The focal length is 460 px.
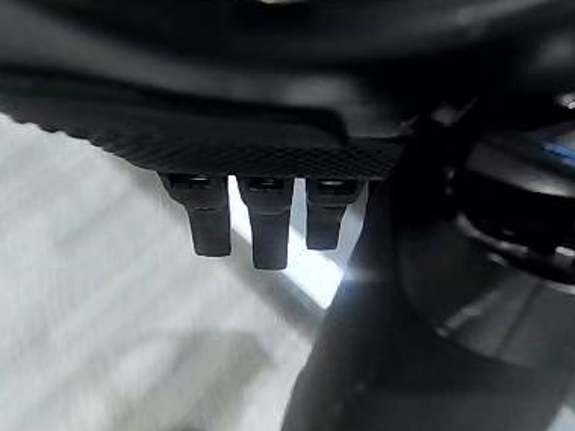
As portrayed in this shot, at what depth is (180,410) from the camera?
0.530 metres

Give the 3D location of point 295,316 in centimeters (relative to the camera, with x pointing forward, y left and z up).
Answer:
(60.1, -1.1, -13.5)

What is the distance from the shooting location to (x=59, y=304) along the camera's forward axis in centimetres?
55.6

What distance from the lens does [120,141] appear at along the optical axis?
7.2 cm

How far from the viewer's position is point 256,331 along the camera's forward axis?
1.915ft

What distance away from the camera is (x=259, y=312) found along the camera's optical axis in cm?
59.4

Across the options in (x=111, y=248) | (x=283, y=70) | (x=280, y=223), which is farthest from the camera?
(x=111, y=248)

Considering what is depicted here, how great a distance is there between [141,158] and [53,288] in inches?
21.78

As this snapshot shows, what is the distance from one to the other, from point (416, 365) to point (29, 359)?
576 millimetres

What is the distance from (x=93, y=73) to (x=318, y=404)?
56 mm

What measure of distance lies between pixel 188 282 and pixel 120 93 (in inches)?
21.70

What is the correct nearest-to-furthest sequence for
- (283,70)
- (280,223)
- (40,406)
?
(283,70), (280,223), (40,406)

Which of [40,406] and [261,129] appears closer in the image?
[261,129]

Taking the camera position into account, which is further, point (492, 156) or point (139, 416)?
point (139, 416)

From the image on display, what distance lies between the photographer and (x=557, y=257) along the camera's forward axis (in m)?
0.054

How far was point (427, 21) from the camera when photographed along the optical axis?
0.050 metres

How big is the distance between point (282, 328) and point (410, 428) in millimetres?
543

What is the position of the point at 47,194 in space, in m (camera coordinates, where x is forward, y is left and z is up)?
(0.608, 0.298, 0.023)

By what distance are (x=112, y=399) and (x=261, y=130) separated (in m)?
0.544

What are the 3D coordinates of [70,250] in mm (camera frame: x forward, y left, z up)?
(584, 263, -45)

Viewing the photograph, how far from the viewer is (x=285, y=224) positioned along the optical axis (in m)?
0.172

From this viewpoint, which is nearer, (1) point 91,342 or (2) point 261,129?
(2) point 261,129

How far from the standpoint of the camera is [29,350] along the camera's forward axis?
531mm
